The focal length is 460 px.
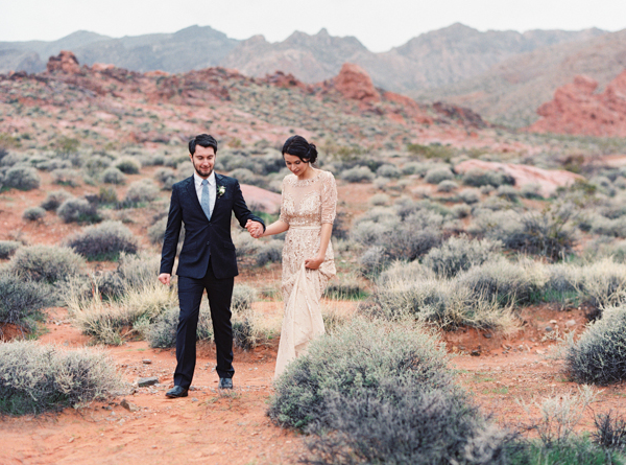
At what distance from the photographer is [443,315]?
570 cm

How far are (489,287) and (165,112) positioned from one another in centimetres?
3743

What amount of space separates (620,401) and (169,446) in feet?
11.1

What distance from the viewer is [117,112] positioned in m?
36.0

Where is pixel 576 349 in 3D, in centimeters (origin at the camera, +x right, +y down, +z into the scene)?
(242, 107, 419)

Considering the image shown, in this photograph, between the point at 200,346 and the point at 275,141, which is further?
the point at 275,141

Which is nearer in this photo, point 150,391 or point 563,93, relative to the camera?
point 150,391

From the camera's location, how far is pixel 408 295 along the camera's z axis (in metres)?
5.87

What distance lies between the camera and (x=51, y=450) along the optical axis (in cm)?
290

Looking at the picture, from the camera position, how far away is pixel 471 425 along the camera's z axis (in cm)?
246

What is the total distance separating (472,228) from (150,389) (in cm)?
806

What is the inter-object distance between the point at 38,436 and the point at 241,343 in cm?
257

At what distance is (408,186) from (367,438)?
14.0m

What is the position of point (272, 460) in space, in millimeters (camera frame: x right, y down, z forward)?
(-231, 1317, 2692)

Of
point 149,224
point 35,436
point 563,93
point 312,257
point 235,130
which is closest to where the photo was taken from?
point 35,436

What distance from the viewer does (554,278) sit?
6.60 meters

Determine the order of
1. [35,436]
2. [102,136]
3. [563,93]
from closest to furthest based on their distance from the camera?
[35,436] → [102,136] → [563,93]

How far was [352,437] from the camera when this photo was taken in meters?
2.39

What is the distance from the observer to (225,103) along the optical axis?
43770mm

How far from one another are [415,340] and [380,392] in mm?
686

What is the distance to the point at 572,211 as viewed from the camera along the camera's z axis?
11157 mm

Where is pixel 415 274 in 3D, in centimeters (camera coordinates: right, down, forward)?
(157, 64, 701)

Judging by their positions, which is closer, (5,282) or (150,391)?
(150,391)
